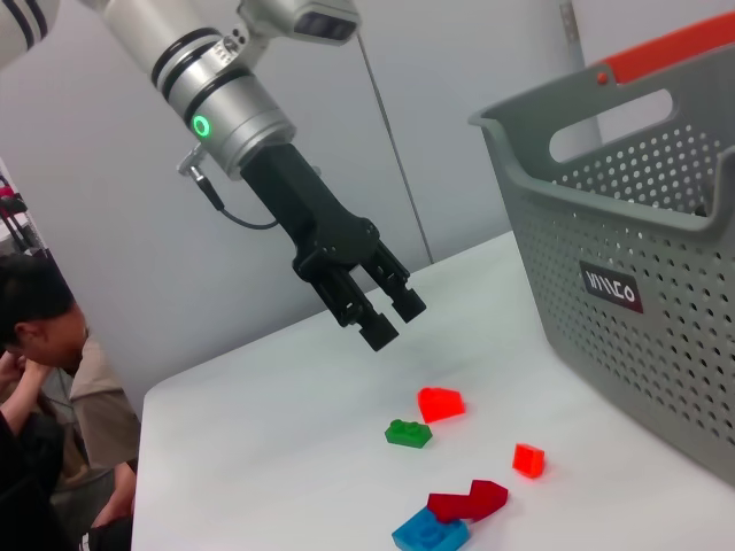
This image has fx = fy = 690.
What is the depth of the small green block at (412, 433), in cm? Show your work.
Actual size ≈ 3.4 cm
Edges: (388, 430), (431, 437)
Size in the image = √((431 - 388)² + (437 - 430)²) = 44 px
Depth = focal length · actual size / size in the image = 690 · 3.4 / 44 = 53.3 cm
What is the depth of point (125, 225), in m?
0.76
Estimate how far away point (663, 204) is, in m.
0.59
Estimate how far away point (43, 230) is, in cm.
74.2
